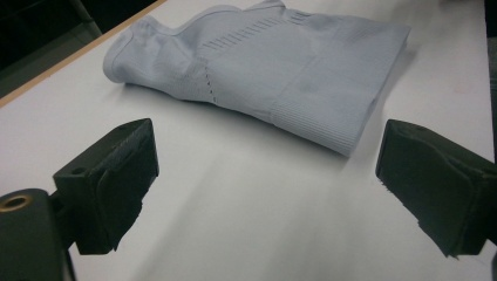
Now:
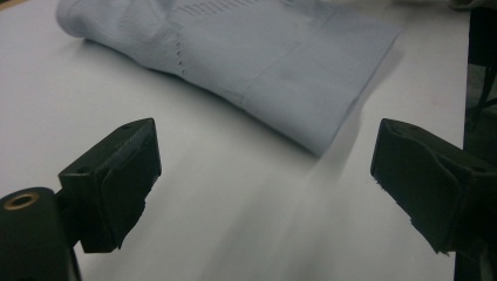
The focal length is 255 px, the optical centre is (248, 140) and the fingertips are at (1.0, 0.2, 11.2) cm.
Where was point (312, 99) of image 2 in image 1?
[333, 105]
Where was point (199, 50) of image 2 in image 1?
[226, 78]
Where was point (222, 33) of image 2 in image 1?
[243, 60]
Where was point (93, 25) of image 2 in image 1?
[133, 70]
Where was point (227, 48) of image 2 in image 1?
[250, 72]
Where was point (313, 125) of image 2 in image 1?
[337, 129]
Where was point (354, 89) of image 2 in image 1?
[372, 90]
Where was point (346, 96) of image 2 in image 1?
[365, 98]
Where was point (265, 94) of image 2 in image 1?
[289, 107]
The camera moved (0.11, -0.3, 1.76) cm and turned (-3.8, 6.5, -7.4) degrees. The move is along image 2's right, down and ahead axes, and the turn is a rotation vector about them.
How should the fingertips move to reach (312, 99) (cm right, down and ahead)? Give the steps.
Same point in image 1: (333, 105)
Lens distortion: small
With the camera's turn undone = (333, 105) rotated by (3.8, -6.5, 7.4) degrees = (307, 98)
Parallax in x = 307 - 312 = -5 px, too small to triangulate
Depth by eye ≈ 15.6 cm
Right of the camera = (x - centre x) * depth / focal length = (312 - 248) * 15.6 / 255 = 3.9 cm
Down from the camera = (y - centre y) * depth / focal length = (99 - 140) * 15.6 / 255 = -2.5 cm
Offset = (right, down, depth) - fingertips = (3.9, -2.5, 15.6) - (1.0, 0.2, 11.2) = (2.9, -2.7, 4.4) cm
Between the fingers? no
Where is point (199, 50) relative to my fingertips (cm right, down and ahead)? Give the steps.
Same point in image 1: (226, 78)
Lens distortion: small
With the camera's turn undone = (226, 78) rotated by (3.8, -6.5, 7.4) degrees = (205, 54)
Parallax in x = 205 - 199 = 6 px, too small to triangulate
Depth by eye ≈ 16.6 cm
Right of the camera = (x - centre x) * depth / focal length = (199 - 248) * 16.6 / 255 = -3.2 cm
Down from the camera = (y - centre y) * depth / focal length = (50 - 140) * 16.6 / 255 = -5.9 cm
Offset = (right, down, depth) - fingertips = (-3.2, -5.9, 16.6) - (1.0, 0.2, 11.2) = (-4.2, -6.1, 5.4) cm
Between the fingers? no
